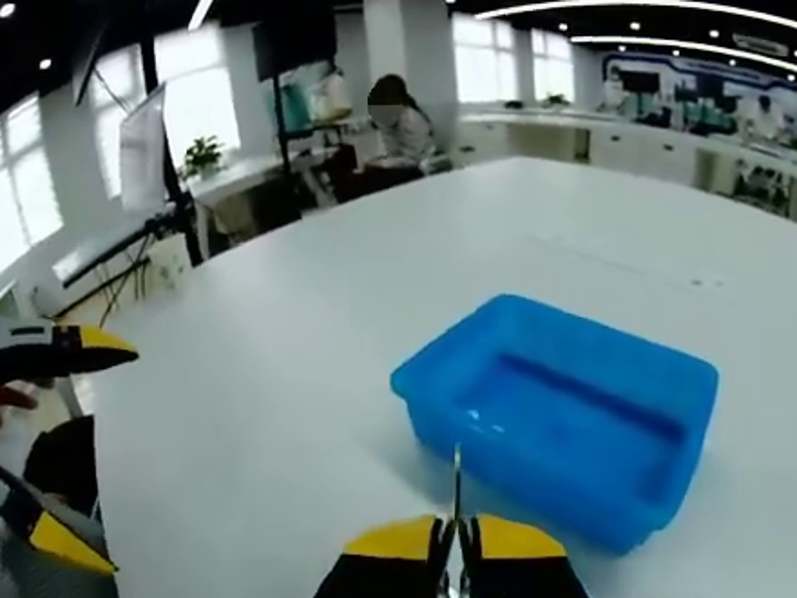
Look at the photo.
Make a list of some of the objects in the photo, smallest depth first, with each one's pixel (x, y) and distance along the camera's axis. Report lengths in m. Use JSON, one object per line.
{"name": "blue plastic tray", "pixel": [598, 430], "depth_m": 0.229}
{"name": "white cabinet", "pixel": [647, 153], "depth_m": 2.101}
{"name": "green potted plant", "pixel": [203, 158], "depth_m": 2.312}
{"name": "white cabinet", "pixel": [480, 142], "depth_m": 3.093}

